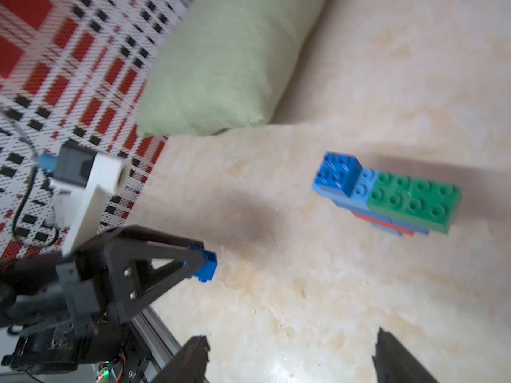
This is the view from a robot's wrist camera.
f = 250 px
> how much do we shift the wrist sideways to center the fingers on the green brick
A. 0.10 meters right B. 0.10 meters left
A
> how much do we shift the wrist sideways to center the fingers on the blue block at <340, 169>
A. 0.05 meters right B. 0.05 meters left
A
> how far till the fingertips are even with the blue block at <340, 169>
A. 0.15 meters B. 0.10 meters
A
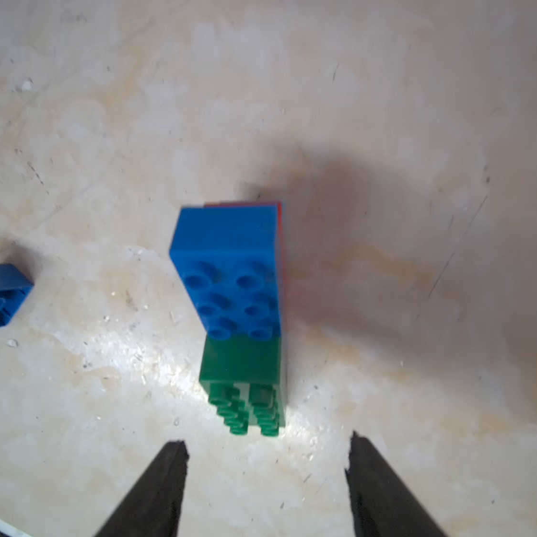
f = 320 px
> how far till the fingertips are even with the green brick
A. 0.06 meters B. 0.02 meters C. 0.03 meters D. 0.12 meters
C
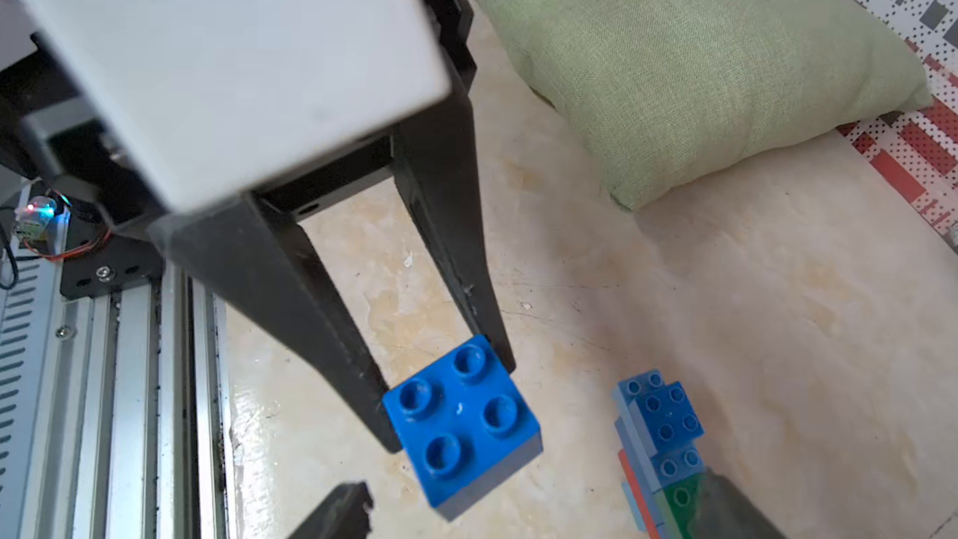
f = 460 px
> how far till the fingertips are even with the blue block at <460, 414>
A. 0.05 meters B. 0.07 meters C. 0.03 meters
C
